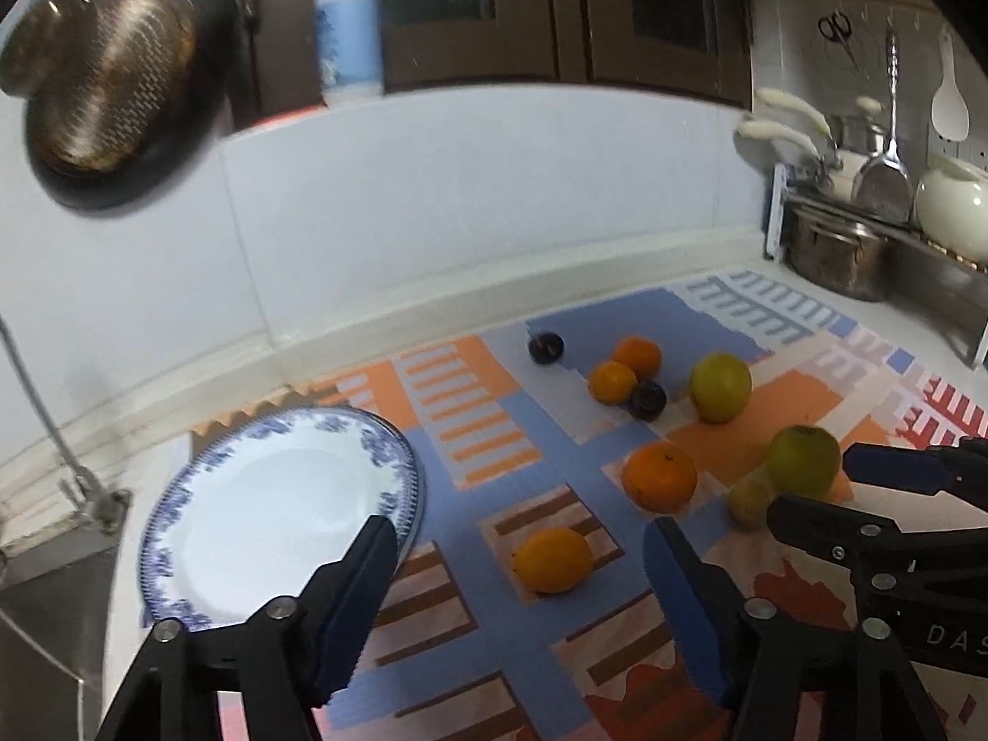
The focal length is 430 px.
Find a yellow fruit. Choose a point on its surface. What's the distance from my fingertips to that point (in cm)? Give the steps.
Where the fingertips would meet: pixel (519, 523), depth ≈ 13.1 cm
Yellow fruit: pixel (554, 559), depth ≈ 19.3 cm
Ahead = object depth − fingertip depth = 19.3 − 13.1 = 6.2 cm
Right of the fingertips ≈ 1.6 cm
Down from the fingertips ≈ 3.5 cm
Distance = √(ahead² + right² + down²) = √(6.2² + 1.6² + 3.5²) = 7.3 cm
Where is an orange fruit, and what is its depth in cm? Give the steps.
Position in the image: (659, 474)
Edge pixels: (640, 506), (679, 447)
Size in pixels = √((679 − 640)² + (506 − 447)²) = 71 px
True size ≈ 3.9 cm
Distance = focal length × true size ÷ size in pixels = 430 × 3.9 ÷ 71 = 23.6 cm
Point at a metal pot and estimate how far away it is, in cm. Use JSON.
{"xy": [839, 252], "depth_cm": 46.1}
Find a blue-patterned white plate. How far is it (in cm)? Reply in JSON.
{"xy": [273, 503], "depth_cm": 25.6}
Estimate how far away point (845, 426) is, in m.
0.278
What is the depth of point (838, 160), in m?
0.418
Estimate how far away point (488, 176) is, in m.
0.376
